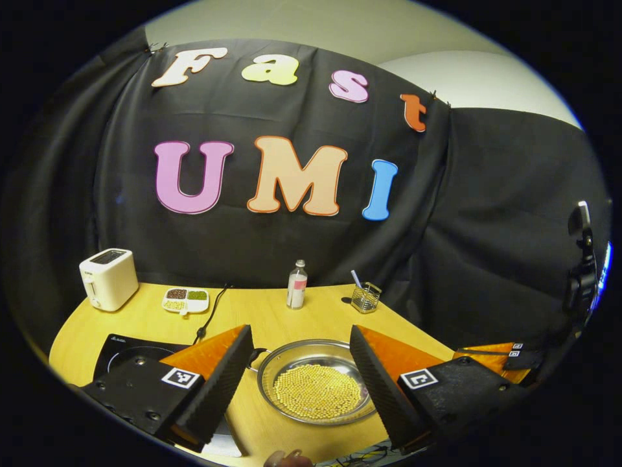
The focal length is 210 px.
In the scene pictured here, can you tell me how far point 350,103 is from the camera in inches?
27.18

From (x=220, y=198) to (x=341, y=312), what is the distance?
63.2 cm

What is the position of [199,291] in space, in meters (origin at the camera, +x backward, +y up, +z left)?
(-0.630, -0.231, 0.391)

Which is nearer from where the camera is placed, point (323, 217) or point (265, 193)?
point (265, 193)

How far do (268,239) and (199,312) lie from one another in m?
0.390

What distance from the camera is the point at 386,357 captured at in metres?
0.101

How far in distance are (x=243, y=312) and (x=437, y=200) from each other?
97.4cm

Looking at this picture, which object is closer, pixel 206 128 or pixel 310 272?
pixel 206 128

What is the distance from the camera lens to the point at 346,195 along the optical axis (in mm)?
804

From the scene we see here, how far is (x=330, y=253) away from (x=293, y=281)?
0.838 feet

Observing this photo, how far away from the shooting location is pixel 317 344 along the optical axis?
0.399 meters

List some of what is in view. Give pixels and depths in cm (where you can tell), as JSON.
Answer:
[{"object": "black induction cooktop", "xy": [137, 349]}, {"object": "straw", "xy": [356, 279]}, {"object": "white toaster", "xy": [107, 279]}, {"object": "shallow steel pot", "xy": [335, 355], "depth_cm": 39.9}, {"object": "dark loop handle", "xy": [256, 355]}, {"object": "small bottle", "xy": [297, 286], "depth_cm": 66.4}]

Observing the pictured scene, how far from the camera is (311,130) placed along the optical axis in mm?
689

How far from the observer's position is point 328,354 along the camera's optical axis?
1.317 feet

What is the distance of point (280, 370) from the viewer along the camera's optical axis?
1.161 ft

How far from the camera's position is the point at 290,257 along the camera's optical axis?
2.671ft

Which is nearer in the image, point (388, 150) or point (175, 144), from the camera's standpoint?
point (175, 144)

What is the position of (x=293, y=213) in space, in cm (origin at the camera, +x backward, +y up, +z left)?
(-76.5, 8.6, 6.6)
